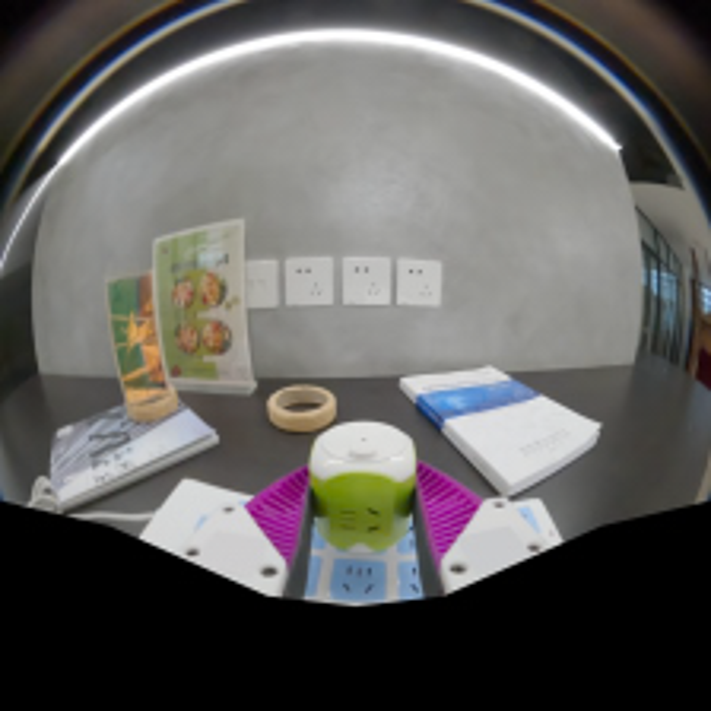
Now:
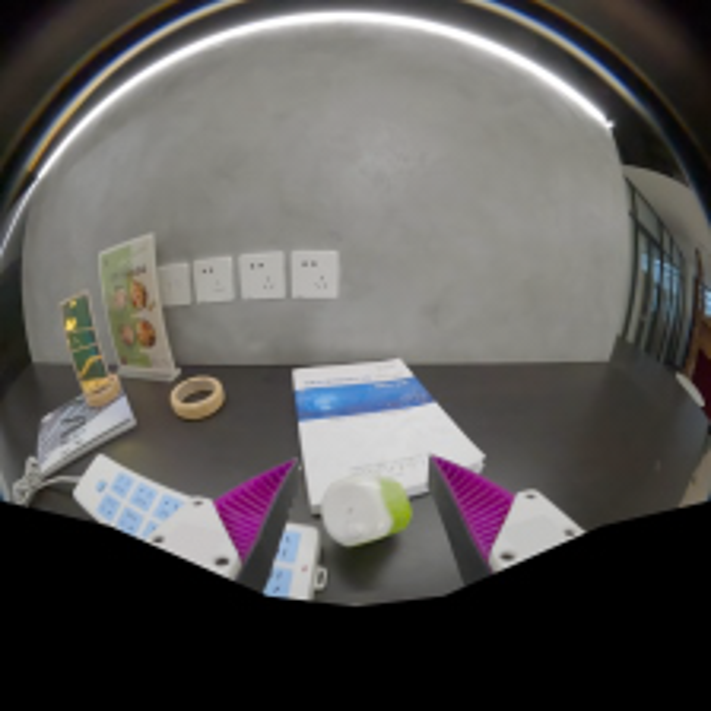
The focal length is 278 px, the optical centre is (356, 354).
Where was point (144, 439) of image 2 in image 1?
[237, 458]
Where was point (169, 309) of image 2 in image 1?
[250, 311]
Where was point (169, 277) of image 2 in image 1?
[252, 275]
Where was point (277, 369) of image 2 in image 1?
[374, 381]
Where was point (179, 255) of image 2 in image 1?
[264, 252]
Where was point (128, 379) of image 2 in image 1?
[184, 392]
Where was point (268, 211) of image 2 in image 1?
[373, 215]
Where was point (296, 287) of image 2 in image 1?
[401, 294]
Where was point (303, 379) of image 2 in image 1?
[419, 385]
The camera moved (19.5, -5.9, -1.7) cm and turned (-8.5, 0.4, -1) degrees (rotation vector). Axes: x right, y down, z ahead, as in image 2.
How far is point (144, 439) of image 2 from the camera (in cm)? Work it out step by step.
Match in image 1: (237, 458)
Lens distortion: too large to triangulate
Depth by eye ≈ 33.0 cm
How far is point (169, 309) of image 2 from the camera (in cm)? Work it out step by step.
Match in image 1: (250, 311)
Lens distortion: too large to triangulate
Depth by eye ≈ 50.1 cm
